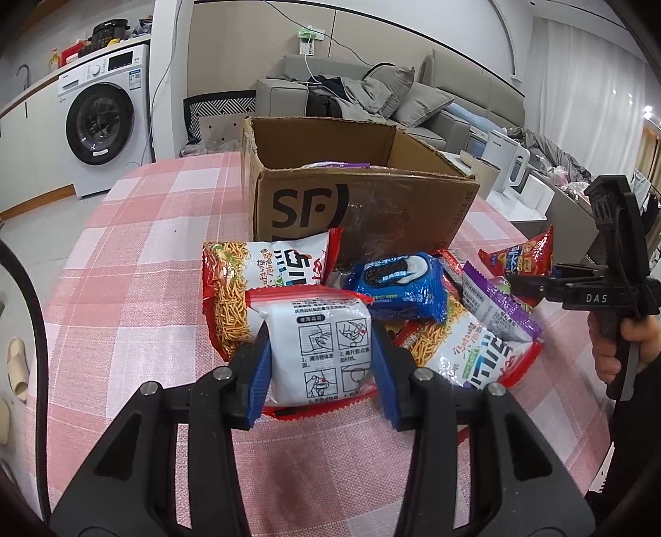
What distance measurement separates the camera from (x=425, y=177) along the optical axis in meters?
0.193

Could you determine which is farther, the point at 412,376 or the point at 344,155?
the point at 344,155

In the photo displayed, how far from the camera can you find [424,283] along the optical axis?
6.65 inches

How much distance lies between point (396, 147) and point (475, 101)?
320.3cm

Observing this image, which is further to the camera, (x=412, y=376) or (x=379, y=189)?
(x=379, y=189)

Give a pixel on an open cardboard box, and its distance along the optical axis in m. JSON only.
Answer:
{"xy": [355, 207], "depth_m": 0.194}

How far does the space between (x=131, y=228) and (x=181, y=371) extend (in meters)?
0.218

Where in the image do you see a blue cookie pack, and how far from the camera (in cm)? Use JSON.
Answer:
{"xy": [399, 285], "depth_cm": 17.6}

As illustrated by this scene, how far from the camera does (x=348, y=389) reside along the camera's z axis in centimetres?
10.1

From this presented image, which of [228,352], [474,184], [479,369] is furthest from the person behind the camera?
[474,184]

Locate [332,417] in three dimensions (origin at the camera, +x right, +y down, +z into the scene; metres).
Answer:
(0.006, 0.108, 0.149)

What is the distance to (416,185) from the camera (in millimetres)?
194

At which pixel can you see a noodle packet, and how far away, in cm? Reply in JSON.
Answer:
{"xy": [252, 281], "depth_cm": 16.5}

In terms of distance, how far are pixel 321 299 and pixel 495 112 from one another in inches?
153.03

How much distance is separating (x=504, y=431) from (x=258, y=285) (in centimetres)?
15.6

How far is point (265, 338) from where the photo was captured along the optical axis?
9.8 centimetres

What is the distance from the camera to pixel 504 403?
55 mm

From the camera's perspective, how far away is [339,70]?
1658 mm

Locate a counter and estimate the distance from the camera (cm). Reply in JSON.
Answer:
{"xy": [136, 256], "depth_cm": 22.8}

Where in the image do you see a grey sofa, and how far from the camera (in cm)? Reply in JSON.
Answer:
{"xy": [413, 99], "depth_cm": 161.6}

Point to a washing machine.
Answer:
(105, 120)

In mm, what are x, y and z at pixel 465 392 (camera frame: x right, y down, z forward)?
(48, 46, 68)

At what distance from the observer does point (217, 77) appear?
4.929ft
